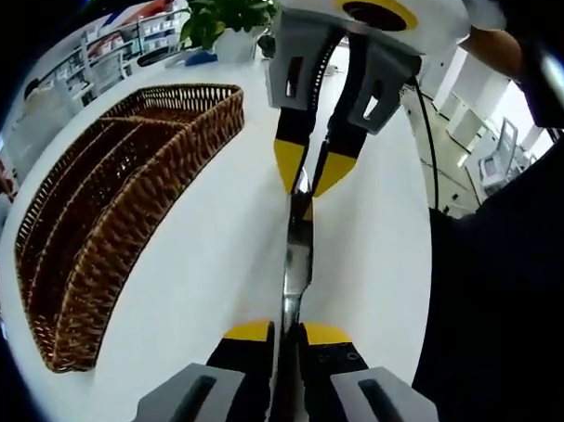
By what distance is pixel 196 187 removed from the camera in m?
0.175

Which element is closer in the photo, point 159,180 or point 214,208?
point 159,180

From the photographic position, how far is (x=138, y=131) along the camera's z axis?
16.2 cm

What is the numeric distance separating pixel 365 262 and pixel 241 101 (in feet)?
0.704

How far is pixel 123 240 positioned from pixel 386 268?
0.702 ft

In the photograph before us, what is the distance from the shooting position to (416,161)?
0.237 metres

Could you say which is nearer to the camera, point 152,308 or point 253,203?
point 152,308

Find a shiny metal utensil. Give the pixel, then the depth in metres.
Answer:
[296,264], 0.132 metres

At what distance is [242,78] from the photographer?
14.36 inches

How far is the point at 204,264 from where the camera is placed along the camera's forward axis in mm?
136

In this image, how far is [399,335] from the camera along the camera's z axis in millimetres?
111

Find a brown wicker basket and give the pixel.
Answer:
[120, 199]

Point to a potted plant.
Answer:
(226,15)

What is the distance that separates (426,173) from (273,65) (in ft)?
5.827

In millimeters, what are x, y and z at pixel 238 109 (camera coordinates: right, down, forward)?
(-51, -119, 204)

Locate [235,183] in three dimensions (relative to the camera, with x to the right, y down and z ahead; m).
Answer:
(-0.044, -0.027, 0.182)

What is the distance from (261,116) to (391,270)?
25.1 centimetres

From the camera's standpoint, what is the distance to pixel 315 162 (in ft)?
0.677

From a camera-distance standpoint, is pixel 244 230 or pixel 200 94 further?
pixel 200 94

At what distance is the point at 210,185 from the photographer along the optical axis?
0.179 m

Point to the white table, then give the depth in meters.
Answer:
[212,264], 0.137 meters
